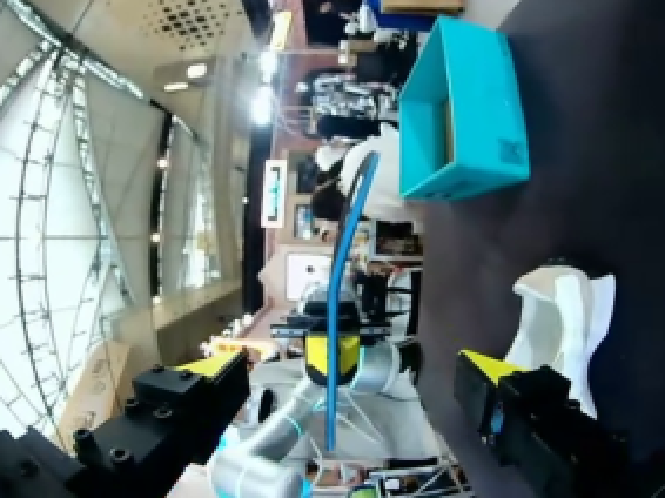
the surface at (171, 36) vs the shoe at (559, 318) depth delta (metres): 4.18
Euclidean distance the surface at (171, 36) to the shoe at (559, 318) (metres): 7.45
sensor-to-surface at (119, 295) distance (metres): 4.40
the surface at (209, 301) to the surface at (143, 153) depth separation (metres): 1.80
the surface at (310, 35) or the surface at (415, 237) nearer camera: surface at (415, 237)
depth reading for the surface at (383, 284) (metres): 1.51
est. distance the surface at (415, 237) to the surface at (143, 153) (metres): 5.62
